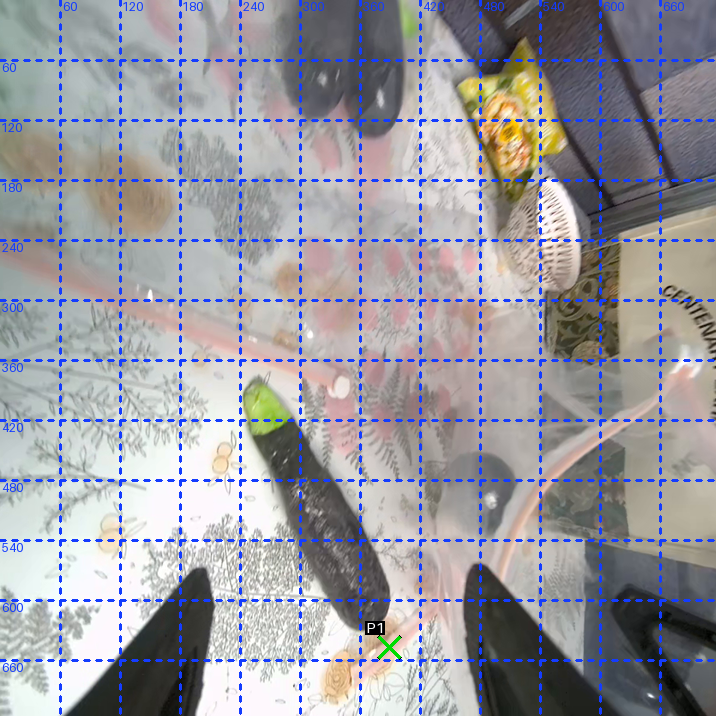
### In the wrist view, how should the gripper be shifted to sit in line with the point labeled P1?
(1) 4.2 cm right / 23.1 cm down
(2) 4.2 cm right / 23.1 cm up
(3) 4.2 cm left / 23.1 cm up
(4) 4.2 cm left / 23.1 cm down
1

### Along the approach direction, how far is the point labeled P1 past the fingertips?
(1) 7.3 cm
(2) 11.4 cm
2

